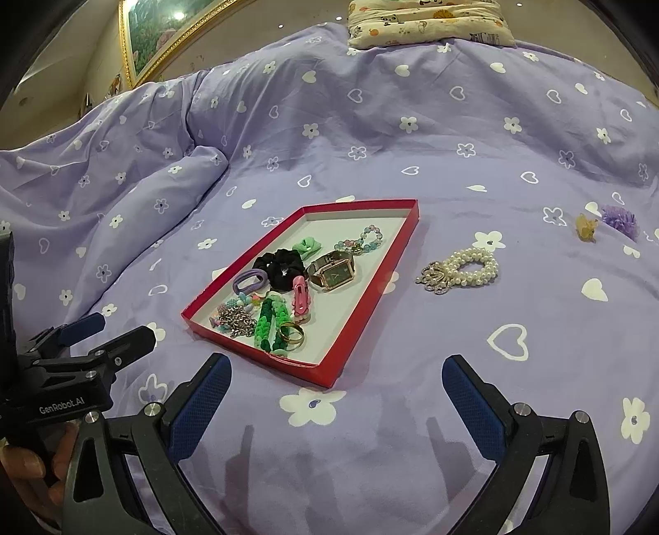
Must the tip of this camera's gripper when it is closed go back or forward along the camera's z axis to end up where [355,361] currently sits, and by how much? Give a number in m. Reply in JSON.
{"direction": "forward", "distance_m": 0.057}

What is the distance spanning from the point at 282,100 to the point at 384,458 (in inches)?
29.09

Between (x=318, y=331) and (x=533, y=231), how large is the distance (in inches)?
11.67

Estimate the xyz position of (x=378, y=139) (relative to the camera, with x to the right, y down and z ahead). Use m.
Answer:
(0.100, -0.326, 0.508)

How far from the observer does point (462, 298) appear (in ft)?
0.692

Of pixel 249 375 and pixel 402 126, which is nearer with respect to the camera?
pixel 249 375

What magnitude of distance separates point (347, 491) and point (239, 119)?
85.2cm

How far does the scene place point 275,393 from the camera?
162mm

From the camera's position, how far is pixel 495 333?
17.0 centimetres

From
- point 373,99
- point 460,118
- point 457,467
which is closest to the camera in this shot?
point 457,467

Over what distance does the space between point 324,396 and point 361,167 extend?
0.484 meters

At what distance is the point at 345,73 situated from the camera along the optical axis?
0.451 meters

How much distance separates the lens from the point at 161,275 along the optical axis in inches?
16.18

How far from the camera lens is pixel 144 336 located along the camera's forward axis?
0.430 feet

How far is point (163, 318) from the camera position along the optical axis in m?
0.287

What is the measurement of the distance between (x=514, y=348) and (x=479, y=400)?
118 millimetres

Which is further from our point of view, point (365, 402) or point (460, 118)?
point (460, 118)

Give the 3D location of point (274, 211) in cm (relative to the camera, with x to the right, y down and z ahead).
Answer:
(-12.4, -14.6, 49.9)

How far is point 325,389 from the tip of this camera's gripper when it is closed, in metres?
0.057

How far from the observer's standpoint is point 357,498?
9.3 cm

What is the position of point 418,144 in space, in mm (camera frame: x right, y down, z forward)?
(184, -304, 478)

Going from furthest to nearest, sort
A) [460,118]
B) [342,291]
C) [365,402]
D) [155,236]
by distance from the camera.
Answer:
[155,236]
[460,118]
[342,291]
[365,402]

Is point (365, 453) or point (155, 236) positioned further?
point (155, 236)

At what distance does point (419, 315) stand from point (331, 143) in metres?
0.500

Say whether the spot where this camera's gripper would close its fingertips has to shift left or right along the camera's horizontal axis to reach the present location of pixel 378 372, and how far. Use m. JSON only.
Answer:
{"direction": "right", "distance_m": 0.030}

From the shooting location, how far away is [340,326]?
222mm

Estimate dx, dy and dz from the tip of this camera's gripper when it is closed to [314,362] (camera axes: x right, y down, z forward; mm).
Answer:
(-18, 28, 67)
